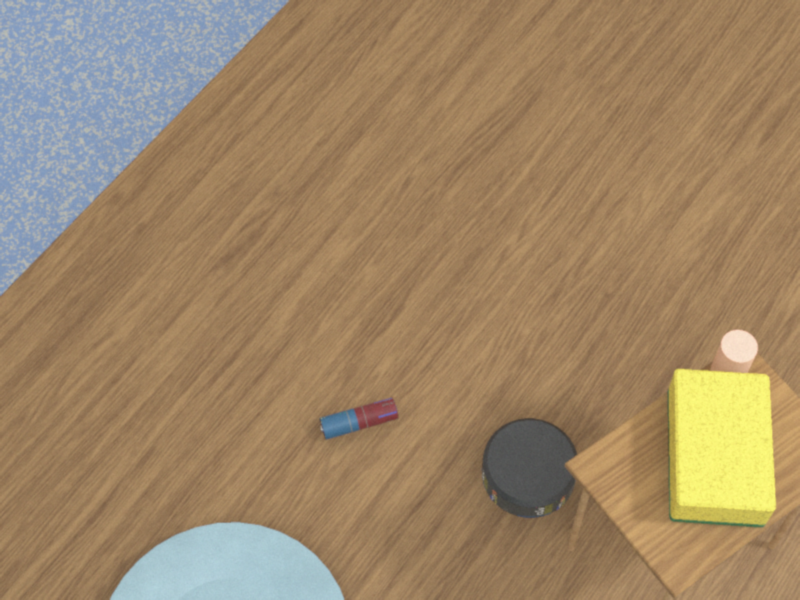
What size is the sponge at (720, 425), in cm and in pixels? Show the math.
True span ≈ 11.4 cm
Opposite edges: (720, 371), (722, 524)
Span in pixels = √((722 - 720)² + (524 - 371)²) = 153 px
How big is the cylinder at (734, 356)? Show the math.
True span ≈ 3.2 cm
Opposite edges: (729, 371), (745, 332)
Span in pixels = √((745 - 729)² + (371 - 332)²) = 42 px
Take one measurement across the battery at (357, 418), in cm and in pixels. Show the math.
True span ≈ 7.1 cm
Opposite edges: (321, 429), (396, 407)
Span in pixels = √((396 - 321)² + (429 - 407)²) = 78 px
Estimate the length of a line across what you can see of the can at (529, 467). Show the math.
True span ≈ 8.8 cm
Opposite edges: (529, 418), (529, 517)
Span in pixels = 517 - 418 = 99 px
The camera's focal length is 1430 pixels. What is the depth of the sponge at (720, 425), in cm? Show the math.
Distance from the camera = focal length × true span / span in pixels = 1430 × 11.4 / 153 = 106.5 cm
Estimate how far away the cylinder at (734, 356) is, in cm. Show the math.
Distance from the camera = focal length × true span / span in pixels = 1430 × 3.2 / 42 = 109.0 cm
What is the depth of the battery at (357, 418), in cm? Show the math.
Distance from the camera = focal length × true span / span in pixels = 1430 × 7.1 / 78 = 130.2 cm
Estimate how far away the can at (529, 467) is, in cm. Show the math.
Distance from the camera = focal length × true span / span in pixels = 1430 × 8.8 / 99 = 127.1 cm
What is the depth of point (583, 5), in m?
1.554
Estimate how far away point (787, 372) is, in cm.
134.3
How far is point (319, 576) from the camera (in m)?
1.239
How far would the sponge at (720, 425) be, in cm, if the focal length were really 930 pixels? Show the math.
Distance from the camera = focal length × true span / span in pixels = 930 × 11.4 / 153 = 69.3 cm
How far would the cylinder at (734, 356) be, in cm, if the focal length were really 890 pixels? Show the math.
Distance from the camera = focal length × true span / span in pixels = 890 × 3.2 / 42 = 67.8 cm
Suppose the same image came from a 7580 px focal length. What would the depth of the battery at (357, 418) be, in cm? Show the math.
Distance from the camera = focal length × true span / span in pixels = 7580 × 7.1 / 78 = 690.0 cm
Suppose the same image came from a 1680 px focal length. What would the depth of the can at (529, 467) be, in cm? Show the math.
Distance from the camera = focal length × true span / span in pixels = 1680 × 8.8 / 99 = 149.3 cm
